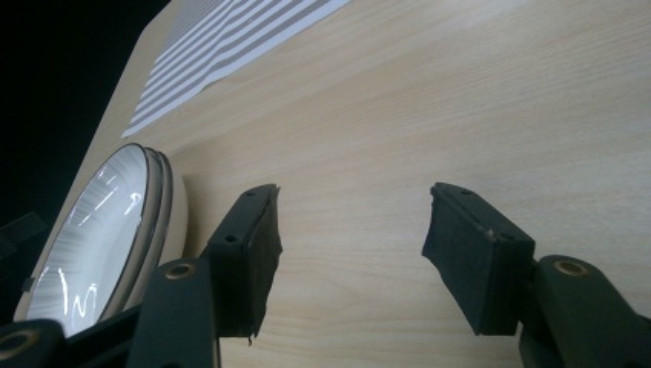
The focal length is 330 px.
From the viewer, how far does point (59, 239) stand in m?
0.305

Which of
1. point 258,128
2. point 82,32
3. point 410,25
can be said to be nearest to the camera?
point 410,25

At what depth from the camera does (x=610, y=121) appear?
110 millimetres

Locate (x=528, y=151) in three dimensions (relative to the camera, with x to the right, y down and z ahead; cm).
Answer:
(7.6, -1.3, 12.3)

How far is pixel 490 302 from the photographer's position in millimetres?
71

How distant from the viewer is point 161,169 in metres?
0.236

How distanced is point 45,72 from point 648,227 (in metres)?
1.578

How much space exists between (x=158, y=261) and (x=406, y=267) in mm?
148

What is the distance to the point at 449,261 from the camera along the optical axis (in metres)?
0.088

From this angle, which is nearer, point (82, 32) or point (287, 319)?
point (287, 319)

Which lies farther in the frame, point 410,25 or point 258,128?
point 258,128

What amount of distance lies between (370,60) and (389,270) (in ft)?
0.406

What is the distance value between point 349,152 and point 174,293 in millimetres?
132

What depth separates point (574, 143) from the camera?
114mm

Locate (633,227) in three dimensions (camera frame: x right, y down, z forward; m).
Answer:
(0.091, 0.013, 0.097)

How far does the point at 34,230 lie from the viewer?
0.375m

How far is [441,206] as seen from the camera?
0.302 ft
